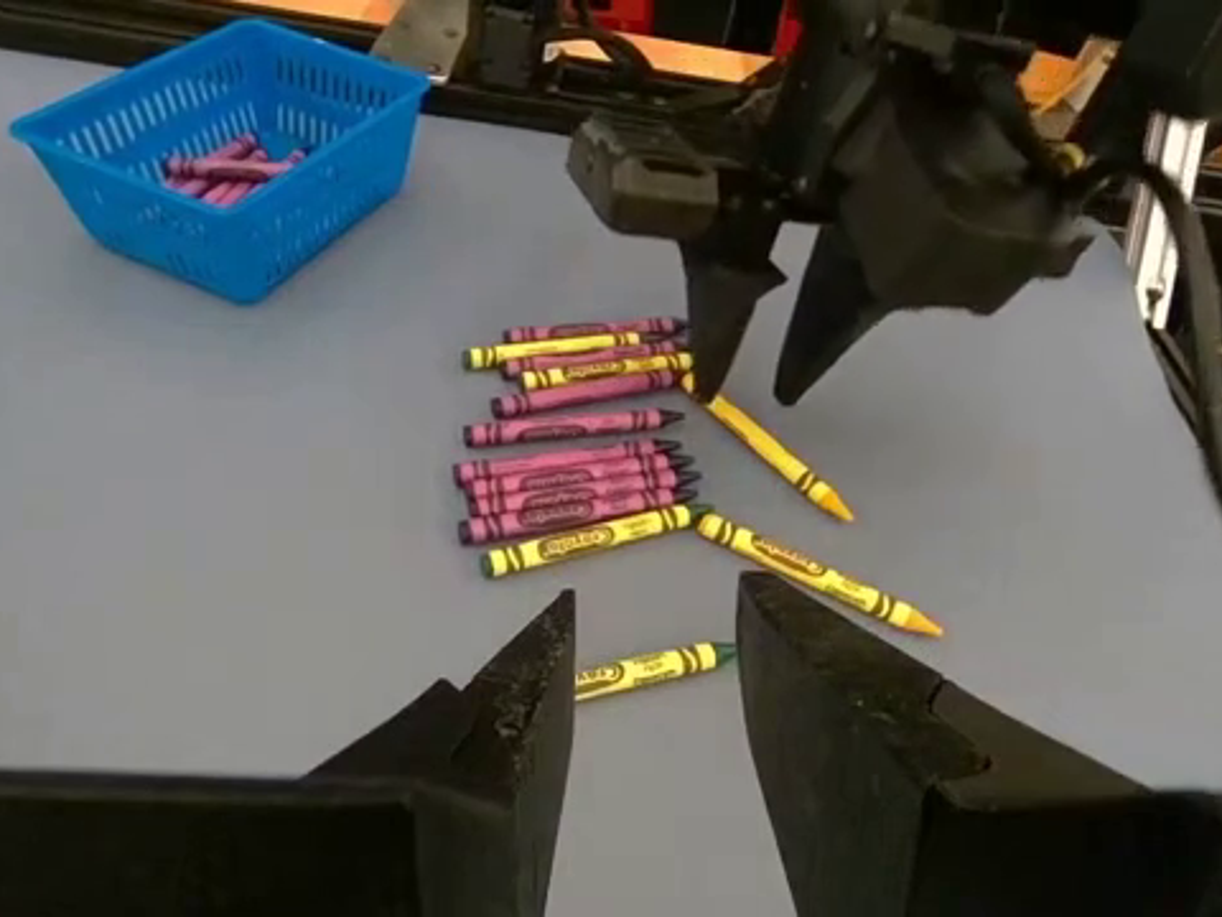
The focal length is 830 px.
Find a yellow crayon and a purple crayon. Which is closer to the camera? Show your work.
Yellow crayon: pixel (752, 546), depth ≈ 29.9 cm
Purple crayon: pixel (510, 406), depth ≈ 33.0 cm
Compare the depths: 29.9 < 33.0
Closer to the camera: yellow crayon
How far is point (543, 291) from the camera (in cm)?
39.2
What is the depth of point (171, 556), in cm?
27.2
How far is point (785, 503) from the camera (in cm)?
32.3
